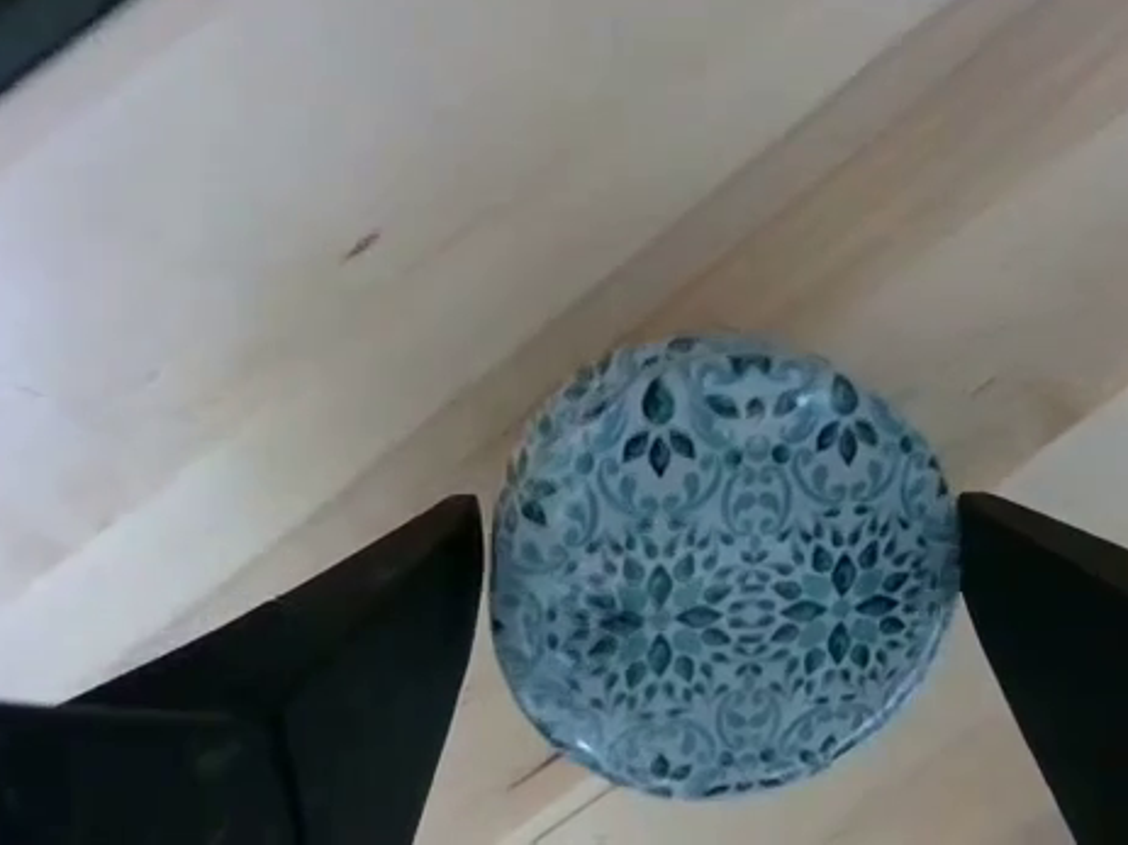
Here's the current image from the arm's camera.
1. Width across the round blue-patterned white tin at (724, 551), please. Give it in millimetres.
58 mm
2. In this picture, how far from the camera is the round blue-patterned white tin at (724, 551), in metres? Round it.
0.09 m
